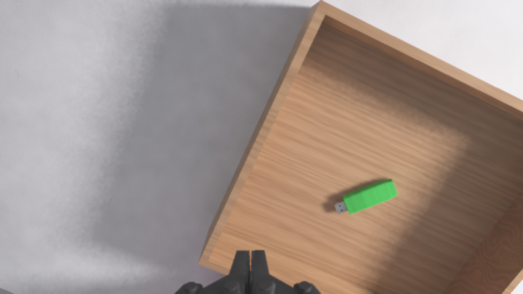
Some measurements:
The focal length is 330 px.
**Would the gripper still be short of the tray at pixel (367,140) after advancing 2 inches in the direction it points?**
Yes

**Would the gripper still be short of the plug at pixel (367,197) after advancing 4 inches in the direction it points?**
No

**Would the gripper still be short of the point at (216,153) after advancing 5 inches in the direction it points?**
No

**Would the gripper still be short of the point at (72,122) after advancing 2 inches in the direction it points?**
Yes

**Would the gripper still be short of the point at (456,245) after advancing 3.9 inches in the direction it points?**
No

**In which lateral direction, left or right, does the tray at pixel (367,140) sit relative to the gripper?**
Right

